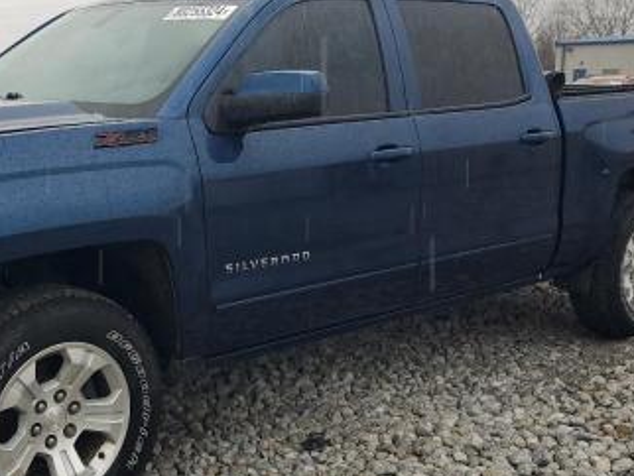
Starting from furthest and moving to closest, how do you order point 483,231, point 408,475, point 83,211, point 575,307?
1. point 575,307
2. point 483,231
3. point 408,475
4. point 83,211

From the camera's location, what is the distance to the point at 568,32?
262 feet

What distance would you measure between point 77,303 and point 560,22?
8182 cm

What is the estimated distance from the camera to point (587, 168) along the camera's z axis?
194 inches

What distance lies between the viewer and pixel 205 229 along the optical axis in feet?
10.7

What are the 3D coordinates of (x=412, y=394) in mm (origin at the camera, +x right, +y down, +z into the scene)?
(454, 757, 4529)

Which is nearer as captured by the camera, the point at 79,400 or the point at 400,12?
the point at 79,400

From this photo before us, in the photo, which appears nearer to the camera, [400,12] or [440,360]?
[400,12]

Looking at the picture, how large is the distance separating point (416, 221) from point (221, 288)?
1.06 m

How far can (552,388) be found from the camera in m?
4.67

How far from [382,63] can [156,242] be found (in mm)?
1450

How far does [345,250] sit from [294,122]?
0.56 m

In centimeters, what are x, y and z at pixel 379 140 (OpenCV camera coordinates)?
(25, -40, 386)

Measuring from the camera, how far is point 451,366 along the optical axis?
4939mm

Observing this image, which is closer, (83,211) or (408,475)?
(83,211)

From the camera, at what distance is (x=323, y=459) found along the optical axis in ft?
12.3

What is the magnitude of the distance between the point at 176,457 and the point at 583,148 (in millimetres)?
2628

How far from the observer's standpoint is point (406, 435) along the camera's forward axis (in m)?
4.04

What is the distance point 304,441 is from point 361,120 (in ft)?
4.50

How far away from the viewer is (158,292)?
3259 mm

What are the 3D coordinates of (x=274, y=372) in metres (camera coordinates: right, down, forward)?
(-0.22, 0.69, 4.74)

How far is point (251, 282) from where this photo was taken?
3.45 meters

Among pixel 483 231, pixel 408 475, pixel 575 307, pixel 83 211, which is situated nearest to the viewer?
pixel 83 211
